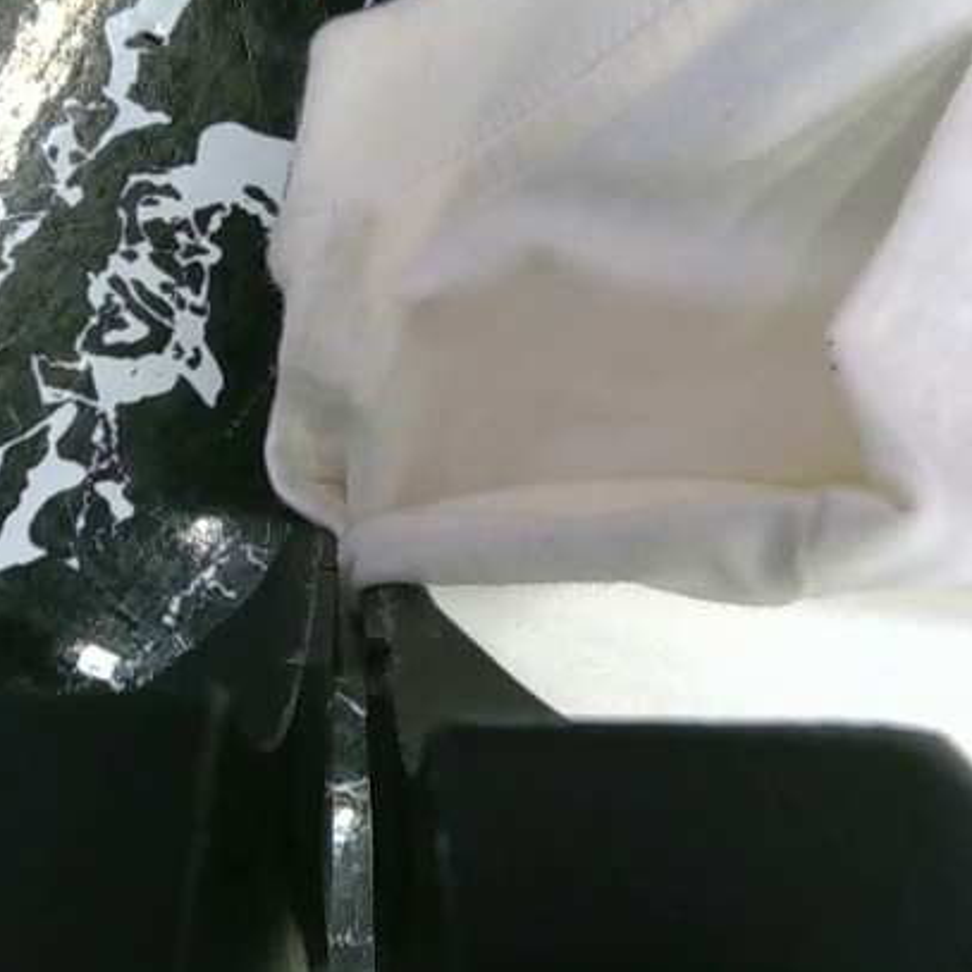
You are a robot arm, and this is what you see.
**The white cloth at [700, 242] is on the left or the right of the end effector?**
right

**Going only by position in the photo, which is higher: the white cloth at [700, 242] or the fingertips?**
the white cloth at [700, 242]

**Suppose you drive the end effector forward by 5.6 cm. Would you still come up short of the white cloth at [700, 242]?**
no

